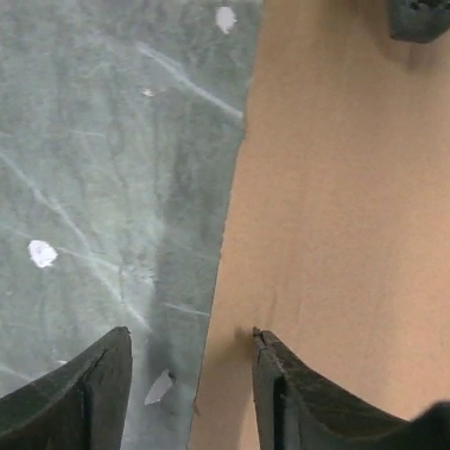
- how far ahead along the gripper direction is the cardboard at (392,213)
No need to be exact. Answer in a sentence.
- Along the gripper's pointing direction, the cardboard at (392,213) lies ahead of the fingertips by 4 cm.
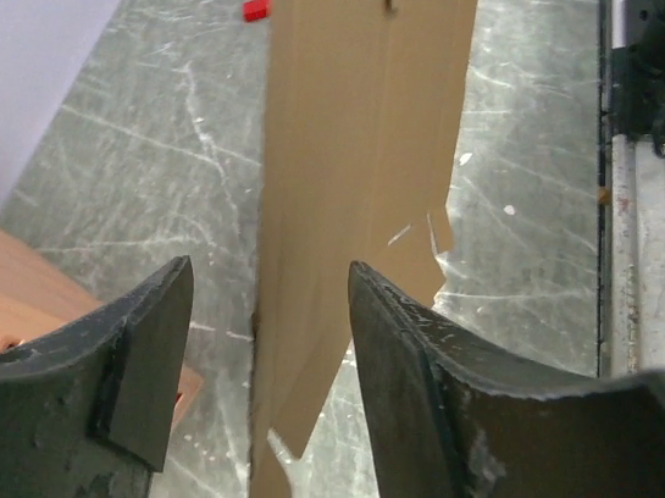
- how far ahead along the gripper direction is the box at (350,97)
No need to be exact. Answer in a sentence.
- Along the gripper's pointing direction, the box at (350,97) lies ahead of the fingertips by 9 cm.
